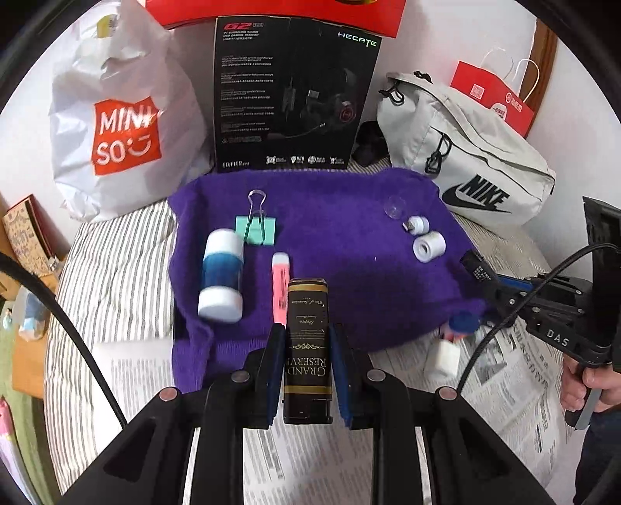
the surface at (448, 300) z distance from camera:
231 mm
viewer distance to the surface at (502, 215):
302 mm
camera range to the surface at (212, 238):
197 mm
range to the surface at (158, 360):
159 mm
